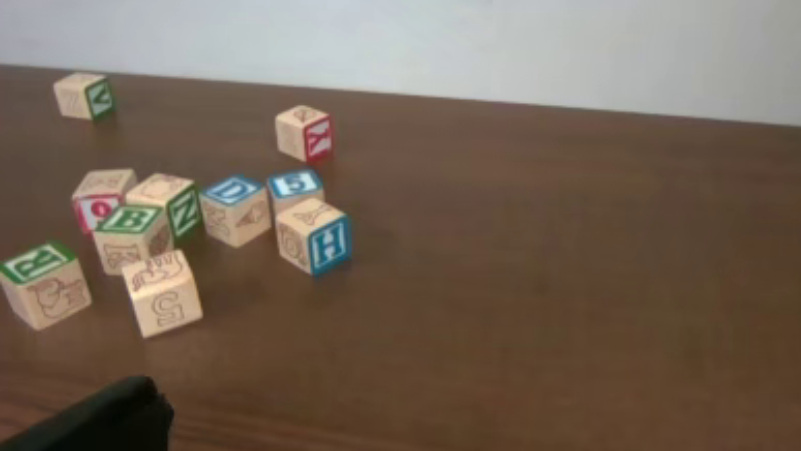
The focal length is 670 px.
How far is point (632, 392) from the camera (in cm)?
32.4
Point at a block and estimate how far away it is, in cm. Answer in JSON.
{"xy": [40, 276], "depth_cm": 34.3}
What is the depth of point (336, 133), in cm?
56.3
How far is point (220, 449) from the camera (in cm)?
28.7
